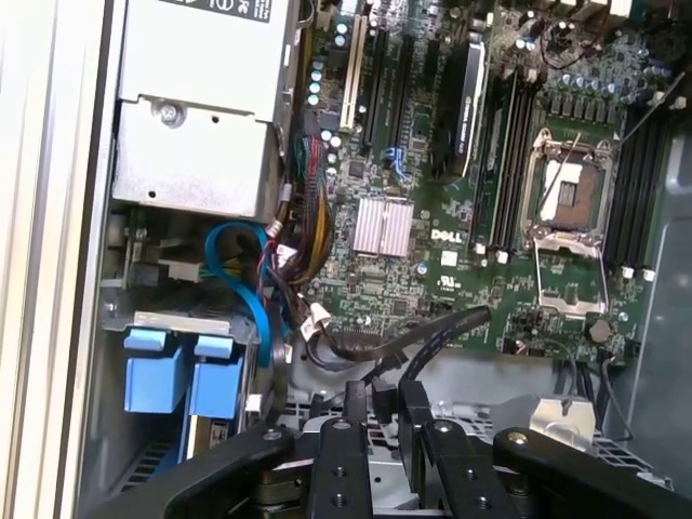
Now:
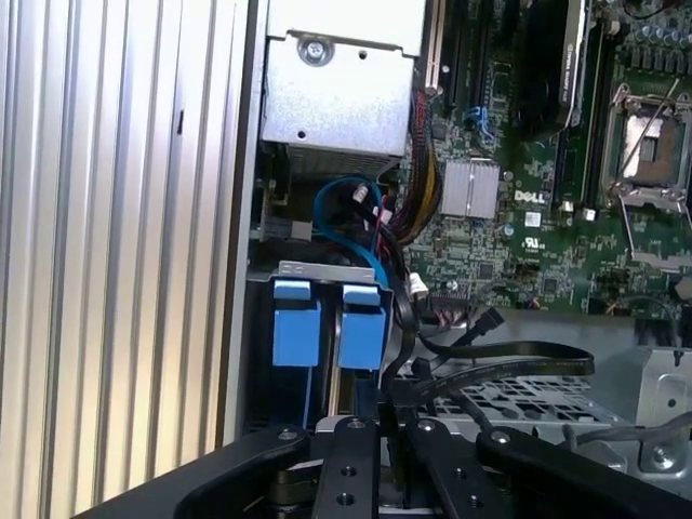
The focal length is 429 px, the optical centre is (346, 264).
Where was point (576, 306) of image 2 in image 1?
[491, 345]
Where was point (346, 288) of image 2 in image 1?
[201, 339]
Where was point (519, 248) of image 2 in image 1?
[434, 286]
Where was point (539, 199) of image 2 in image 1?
[456, 238]
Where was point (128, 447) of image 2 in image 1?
[38, 464]
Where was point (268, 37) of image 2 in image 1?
[119, 99]
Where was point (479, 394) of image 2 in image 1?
[381, 430]
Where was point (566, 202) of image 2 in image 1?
[478, 244]
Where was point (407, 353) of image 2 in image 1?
[282, 395]
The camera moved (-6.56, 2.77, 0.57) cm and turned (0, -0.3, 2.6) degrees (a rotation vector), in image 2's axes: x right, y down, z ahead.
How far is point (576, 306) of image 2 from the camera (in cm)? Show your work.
Match in image 1: (491, 345)
Lens distortion: small
Corrected for the turn = (491, 345) rotated by (0, 0.3, -2.6) degrees = (497, 338)
Shift in x = 497 - 576 = -79 px
Pixels from centre = 497 - 346 = 151 px
Depth = (focal length · move right - pixels from centre · move ahead) / shift = (429 · (-6.56) - 151 · 0.57) / (-79) = (-2814.24 - 86.07) / (-79) = -2900.31 / (-79) = 36.7 cm
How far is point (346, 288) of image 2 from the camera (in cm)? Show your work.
Match in image 1: (201, 339)
Lens distortion: small
Corrected for the turn = (201, 339) rotated by (0, 0.3, -2.6) degrees = (207, 345)
Shift in x = 207 - 346 = -139 px
Pixels from centre = 207 - 346 = -139 px
Depth = (focal length · move right - pixels from centre · move ahead) / shift = (429 · (-6.56) - (-139) · 0.57) / (-139) = (-2814.24 - (-79.23)) / (-139) = -2735.01 / (-139) = 19.7 cm
